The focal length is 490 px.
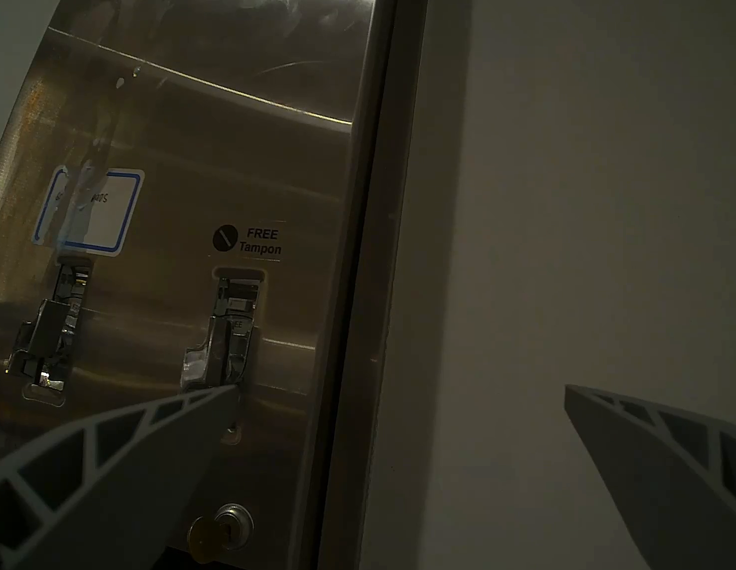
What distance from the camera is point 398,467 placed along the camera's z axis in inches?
11.14

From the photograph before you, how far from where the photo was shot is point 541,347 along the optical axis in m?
0.28

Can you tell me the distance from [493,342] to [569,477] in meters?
0.09

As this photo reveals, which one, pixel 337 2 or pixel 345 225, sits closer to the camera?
pixel 345 225

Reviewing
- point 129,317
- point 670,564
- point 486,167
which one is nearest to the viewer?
point 670,564

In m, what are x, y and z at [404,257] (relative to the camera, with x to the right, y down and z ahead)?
(0.023, -0.017, 0.313)

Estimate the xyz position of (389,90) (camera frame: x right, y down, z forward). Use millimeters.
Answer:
(14, -140, 339)

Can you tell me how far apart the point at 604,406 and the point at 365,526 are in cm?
22.9

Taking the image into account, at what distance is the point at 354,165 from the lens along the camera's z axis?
27.6 centimetres

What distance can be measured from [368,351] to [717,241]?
22.6 centimetres

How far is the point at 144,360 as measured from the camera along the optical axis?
27.8 cm

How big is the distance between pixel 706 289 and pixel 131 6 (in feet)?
1.51

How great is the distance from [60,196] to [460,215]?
10.82 inches

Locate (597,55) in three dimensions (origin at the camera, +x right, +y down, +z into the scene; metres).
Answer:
(0.161, -0.163, 0.314)

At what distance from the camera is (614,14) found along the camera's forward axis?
0.32 metres

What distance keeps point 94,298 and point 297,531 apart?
18.5cm

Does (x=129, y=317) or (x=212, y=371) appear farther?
(x=129, y=317)

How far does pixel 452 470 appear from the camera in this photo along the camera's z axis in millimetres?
276

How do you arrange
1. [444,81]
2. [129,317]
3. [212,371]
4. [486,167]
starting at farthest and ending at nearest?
[444,81]
[486,167]
[129,317]
[212,371]

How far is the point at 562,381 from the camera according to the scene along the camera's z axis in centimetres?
27.3

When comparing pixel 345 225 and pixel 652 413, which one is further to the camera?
pixel 345 225

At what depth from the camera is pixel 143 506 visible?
0.264 ft

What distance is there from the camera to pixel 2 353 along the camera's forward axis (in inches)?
12.13
